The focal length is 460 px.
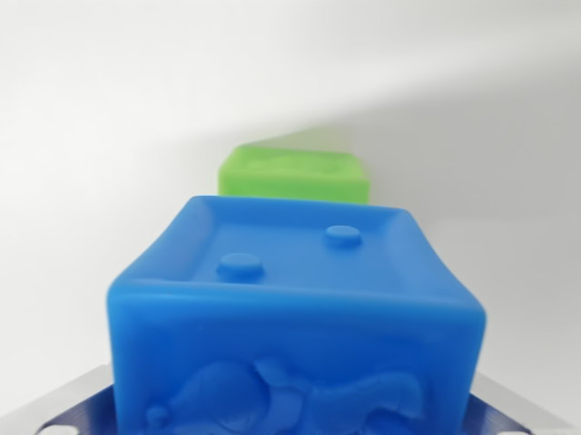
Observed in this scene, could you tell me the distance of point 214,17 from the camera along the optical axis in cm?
19.1

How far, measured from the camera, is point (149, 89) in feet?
0.654

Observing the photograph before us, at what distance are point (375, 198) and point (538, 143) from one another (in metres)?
0.076

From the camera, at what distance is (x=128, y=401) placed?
76 mm

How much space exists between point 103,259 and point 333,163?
0.120m

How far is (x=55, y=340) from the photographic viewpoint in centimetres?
23.3

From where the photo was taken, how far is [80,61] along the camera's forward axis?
0.643 feet

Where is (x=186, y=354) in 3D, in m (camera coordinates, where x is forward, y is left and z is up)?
(0.072, 0.017, -0.021)

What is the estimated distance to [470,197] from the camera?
213 mm

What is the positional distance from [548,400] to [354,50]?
0.207 m

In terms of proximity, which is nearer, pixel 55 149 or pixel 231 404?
pixel 231 404

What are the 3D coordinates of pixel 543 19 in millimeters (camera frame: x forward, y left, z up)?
(192, -102, 83)

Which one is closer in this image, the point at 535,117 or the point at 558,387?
the point at 535,117

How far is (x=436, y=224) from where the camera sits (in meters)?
0.217

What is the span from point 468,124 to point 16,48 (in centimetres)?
19.6

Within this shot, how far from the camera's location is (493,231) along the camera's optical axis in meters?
0.218

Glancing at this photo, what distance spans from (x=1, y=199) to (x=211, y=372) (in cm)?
18.9

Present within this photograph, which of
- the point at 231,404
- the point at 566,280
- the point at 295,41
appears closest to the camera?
the point at 231,404

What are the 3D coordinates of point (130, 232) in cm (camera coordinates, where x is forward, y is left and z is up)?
(21.7, 7.9, -0.6)

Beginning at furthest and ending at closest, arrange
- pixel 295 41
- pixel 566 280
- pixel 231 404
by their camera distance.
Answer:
1. pixel 566 280
2. pixel 295 41
3. pixel 231 404

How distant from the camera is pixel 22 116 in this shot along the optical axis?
202 millimetres

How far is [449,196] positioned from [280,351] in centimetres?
16.3

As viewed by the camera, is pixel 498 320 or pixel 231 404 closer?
pixel 231 404
